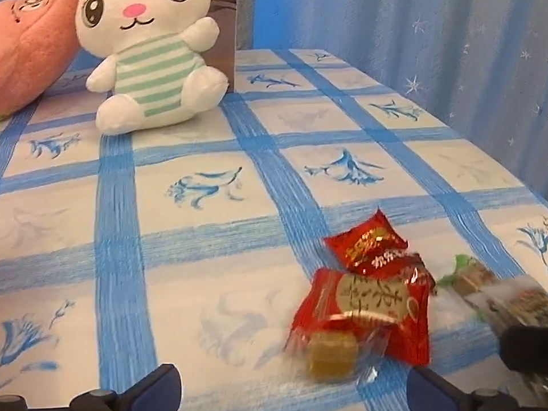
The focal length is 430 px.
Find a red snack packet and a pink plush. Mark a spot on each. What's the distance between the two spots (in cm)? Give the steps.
Red snack packet: pixel (342, 301), depth ≈ 19.7 cm
Pink plush: pixel (16, 47), depth ≈ 31.5 cm
Offset across the image ≈ 38.2 cm
Depth offset = 31.5 − 19.7 = 11.8 cm
Straight-line distance = √(offset across the image² + depth offset²) = √(38.2² + 11.8²) = 40.0 cm
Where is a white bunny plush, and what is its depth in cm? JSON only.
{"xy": [142, 13], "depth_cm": 28.5}
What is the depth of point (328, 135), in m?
0.366
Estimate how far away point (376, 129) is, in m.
0.388
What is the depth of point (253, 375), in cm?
19.0
